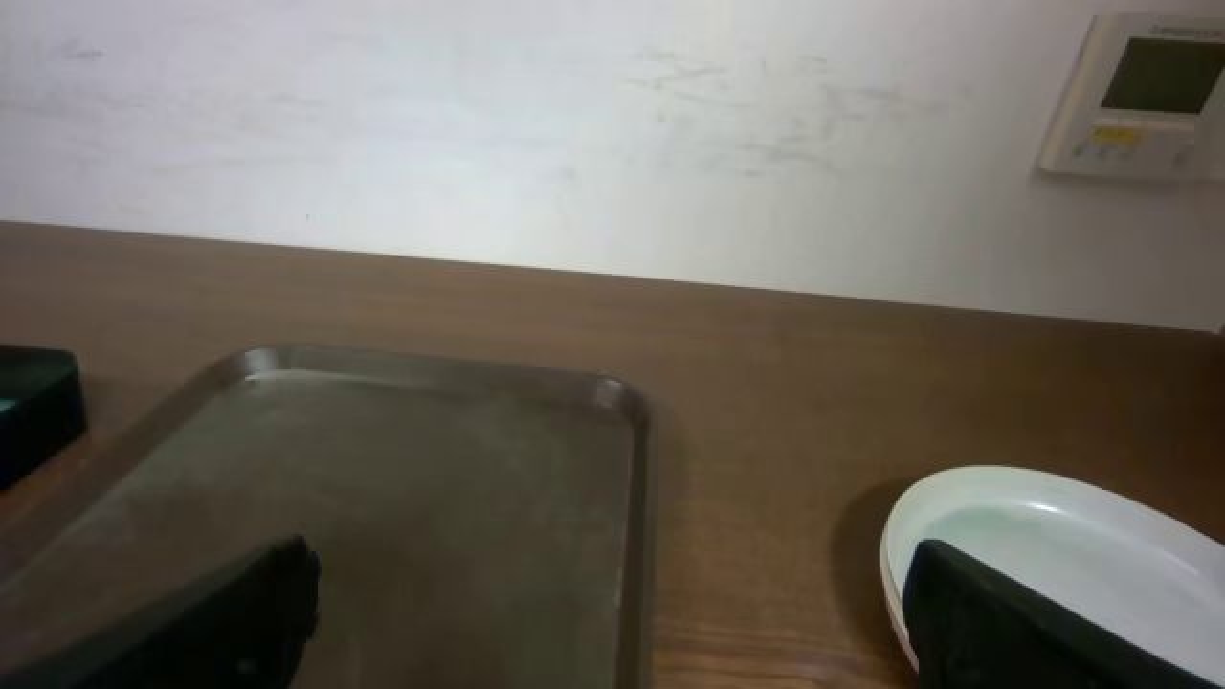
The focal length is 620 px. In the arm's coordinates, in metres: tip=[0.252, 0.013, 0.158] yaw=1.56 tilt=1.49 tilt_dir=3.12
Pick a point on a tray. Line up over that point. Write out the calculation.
Tray: pixel (452, 471)
Where the gripper would land: below the picture
Gap right in the picture ≈ -0.079 m
Gap up in the picture ≈ 0.210 m
Picture right, in the arm's axes = (cos(yaw), sin(yaw)) = (cos(1.56), sin(1.56)) = (0.011, 1.000)
Picture up, in the arm's axes = (-sin(yaw), cos(yaw)) = (-1.000, 0.011)
Move = gap right × picture right + gap up × picture up = -0.079 × (0.011, 1.000) + 0.210 × (-1.000, 0.011) = (-0.211, -0.077) m
Target = tip + move = (0.252, 0.013) + (-0.211, -0.077) = (0.041, -0.064) m
Distance to move = √((-0.211)² + (-0.077)²) = 0.225 m
Lined up to begin with (within 0.02 m)? 0.225 ≥ 0.02, so no
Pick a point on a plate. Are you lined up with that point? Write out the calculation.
Plate: pixel (1120, 563)
Where the gripper would land: below the picture
Gap right in the picture ≈ 0.279 m
Gap up in the picture ≈ 0.160 m
Picture right, in the arm's axes = (cos(yaw), sin(yaw)) = (cos(1.56), sin(1.56)) = (0.011, 1.000)
Picture up, in the arm's axes = (-sin(yaw), cos(yaw)) = (-1.000, 0.011)
Move = gap right × picture right + gap up × picture up = 0.279 × (0.011, 1.000) + 0.160 × (-1.000, 0.011) = (-0.157, 0.281) m
Target = tip + move = (0.252, 0.013) + (-0.157, 0.281) = (0.095, 0.294) m
Distance to move = √((-0.157)² + 0.281²) = 0.322 m
Lined up (within 0.02 m)? 0.322 ≥ 0.02, so no
